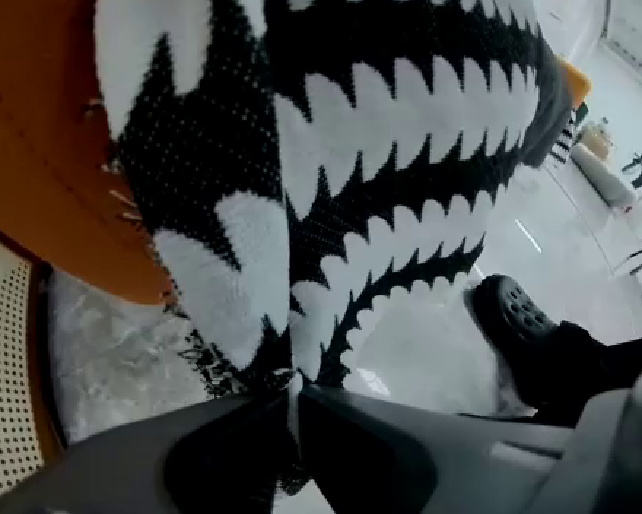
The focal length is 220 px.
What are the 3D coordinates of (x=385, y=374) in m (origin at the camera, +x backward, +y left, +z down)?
(-0.288, -0.097, 0.167)

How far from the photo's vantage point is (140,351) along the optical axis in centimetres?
26.2

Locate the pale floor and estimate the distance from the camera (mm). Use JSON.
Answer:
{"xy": [438, 333], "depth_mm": 332}

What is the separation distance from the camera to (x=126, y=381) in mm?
232

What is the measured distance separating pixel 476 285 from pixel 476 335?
0.097 m

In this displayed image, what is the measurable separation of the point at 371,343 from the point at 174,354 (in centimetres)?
30.3

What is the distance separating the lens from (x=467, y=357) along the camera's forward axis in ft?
1.053

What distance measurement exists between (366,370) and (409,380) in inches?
2.82

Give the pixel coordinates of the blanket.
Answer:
(366, 129)

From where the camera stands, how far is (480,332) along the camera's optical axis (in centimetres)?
34.6

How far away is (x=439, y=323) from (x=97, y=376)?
22.93 inches

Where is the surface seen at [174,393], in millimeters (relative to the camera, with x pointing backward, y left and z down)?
(-246, 215, 201)

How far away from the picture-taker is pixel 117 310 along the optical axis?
0.929ft

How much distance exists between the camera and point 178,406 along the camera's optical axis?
0.783 ft

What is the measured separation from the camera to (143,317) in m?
0.290

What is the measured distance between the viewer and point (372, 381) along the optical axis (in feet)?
0.920
